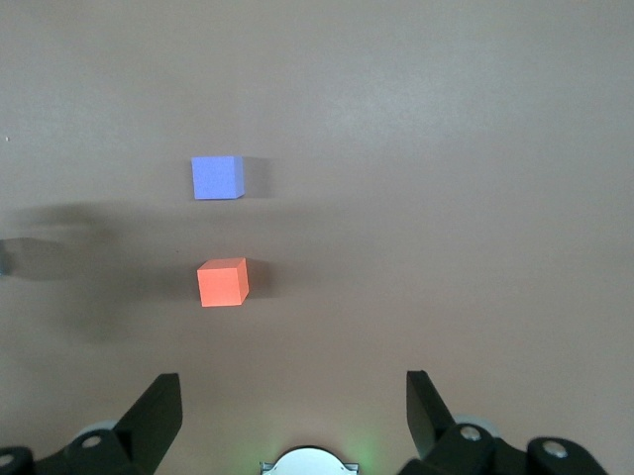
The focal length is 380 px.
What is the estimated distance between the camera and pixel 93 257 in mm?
645

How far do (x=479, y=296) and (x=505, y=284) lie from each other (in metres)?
0.046

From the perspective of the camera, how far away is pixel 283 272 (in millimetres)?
642

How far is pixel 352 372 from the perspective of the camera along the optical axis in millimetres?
681

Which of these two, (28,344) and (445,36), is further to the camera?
(28,344)

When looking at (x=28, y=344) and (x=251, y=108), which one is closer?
(x=251, y=108)

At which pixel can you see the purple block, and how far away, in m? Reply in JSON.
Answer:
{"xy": [216, 177], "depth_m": 0.544}

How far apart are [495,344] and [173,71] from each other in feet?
2.256

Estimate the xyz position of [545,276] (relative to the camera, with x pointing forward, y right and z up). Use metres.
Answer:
(0.629, 0.373, -0.062)

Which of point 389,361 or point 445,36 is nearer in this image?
point 445,36

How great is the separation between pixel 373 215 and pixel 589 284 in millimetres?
378

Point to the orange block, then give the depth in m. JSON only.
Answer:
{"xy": [223, 282], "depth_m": 0.583}

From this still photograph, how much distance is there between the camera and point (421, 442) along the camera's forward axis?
128 millimetres

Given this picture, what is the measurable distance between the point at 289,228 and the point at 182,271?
198 millimetres

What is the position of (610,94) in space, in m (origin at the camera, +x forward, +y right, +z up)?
(0.561, 0.430, 0.214)

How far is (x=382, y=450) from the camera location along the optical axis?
0.715 meters

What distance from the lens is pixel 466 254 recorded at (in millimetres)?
625

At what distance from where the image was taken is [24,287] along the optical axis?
2.164 ft

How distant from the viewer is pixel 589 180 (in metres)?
0.591
